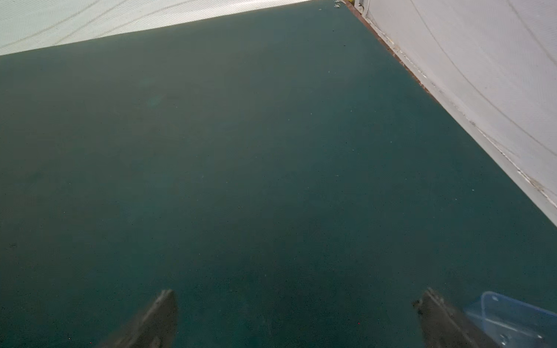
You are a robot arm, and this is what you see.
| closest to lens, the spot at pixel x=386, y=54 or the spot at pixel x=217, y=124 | spot at pixel x=217, y=124 |
